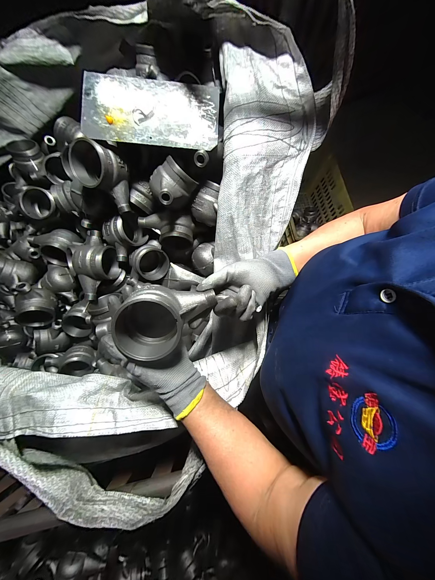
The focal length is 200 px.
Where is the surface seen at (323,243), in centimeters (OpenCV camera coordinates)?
(17.0, -7.5, 32.5)

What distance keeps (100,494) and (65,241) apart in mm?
576

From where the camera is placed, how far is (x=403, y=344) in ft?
0.445

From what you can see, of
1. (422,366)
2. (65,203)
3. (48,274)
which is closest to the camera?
(422,366)

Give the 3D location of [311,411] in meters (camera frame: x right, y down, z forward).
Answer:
(0.084, 0.109, 0.182)

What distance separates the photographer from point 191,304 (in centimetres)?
27.1

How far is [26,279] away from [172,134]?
0.569m

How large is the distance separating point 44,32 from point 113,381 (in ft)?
2.514

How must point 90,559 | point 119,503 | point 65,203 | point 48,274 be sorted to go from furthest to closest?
1. point 90,559
2. point 48,274
3. point 65,203
4. point 119,503

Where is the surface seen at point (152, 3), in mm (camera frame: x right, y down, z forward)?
(-105, -458, 324)

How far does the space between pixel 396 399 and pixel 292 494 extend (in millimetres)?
167

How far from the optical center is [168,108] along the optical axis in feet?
1.228

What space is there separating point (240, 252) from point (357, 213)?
8.02 inches

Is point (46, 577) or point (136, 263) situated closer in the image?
point (136, 263)

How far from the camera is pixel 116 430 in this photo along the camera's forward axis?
0.277 meters

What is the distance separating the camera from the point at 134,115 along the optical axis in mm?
363

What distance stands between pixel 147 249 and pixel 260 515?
19.02 inches

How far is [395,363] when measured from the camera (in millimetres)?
132

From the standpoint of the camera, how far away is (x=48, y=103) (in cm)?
56.0

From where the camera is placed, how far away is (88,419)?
0.906ft

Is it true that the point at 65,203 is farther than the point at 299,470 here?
Yes

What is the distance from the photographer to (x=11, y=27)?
475mm

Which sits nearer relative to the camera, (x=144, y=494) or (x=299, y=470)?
(x=299, y=470)
